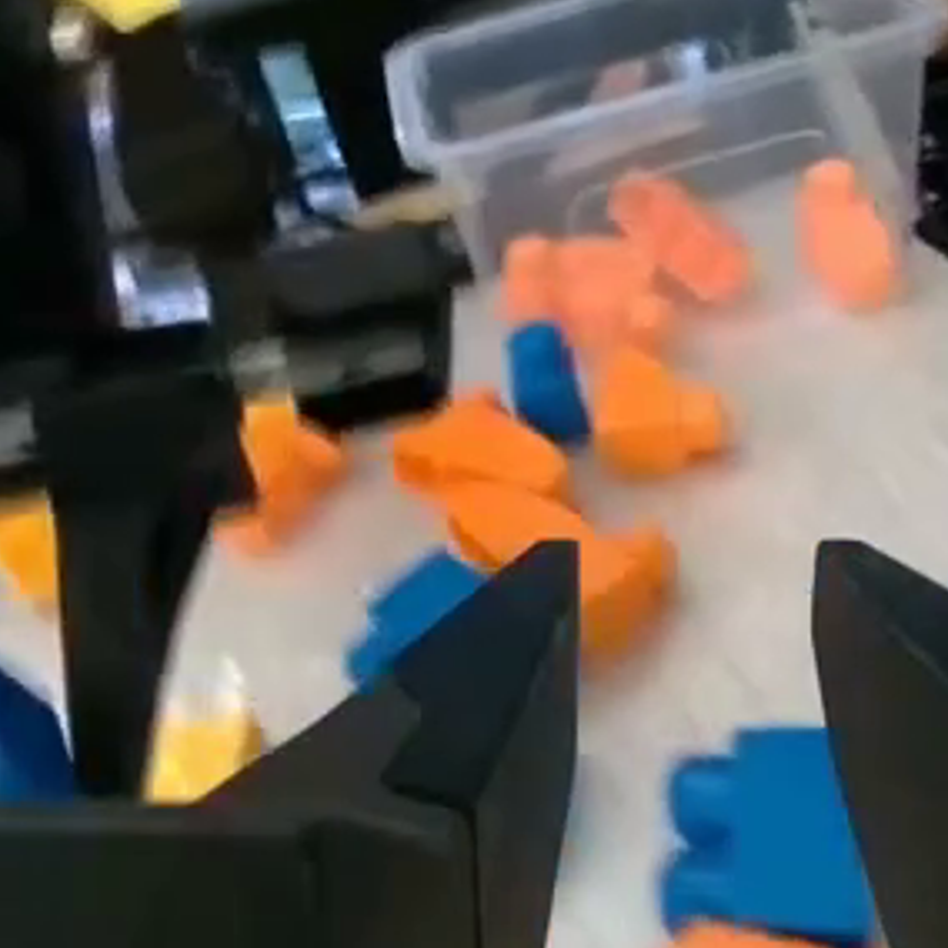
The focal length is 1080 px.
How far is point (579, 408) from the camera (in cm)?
50.4
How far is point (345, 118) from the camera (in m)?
0.939
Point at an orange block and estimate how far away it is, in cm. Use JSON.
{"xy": [675, 228], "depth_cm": 53.6}
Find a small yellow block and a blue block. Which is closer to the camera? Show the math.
Small yellow block: pixel (208, 746), depth: about 37.1 cm
Blue block: pixel (766, 872), depth: about 29.3 cm
Compare the depths: 29.3 < 37.1
Closer to the camera: blue block
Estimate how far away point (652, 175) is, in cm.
51.8
